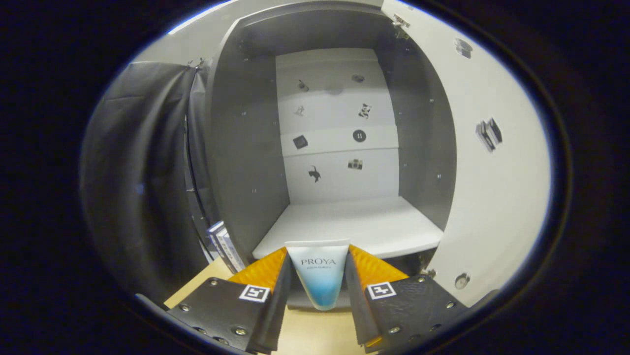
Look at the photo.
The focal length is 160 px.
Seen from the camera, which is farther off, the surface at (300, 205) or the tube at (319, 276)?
The surface at (300, 205).
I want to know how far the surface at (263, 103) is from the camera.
Roughly 33.9 cm.
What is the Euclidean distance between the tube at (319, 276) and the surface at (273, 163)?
Roughly 33.9 cm.
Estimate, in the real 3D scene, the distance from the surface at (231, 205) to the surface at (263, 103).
Roughly 29.3 cm.
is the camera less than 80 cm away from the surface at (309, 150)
Yes.
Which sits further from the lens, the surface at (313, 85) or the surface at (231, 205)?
The surface at (313, 85).
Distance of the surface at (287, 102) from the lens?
Roughly 43.6 cm.
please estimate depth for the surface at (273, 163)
Roughly 40.1 cm.
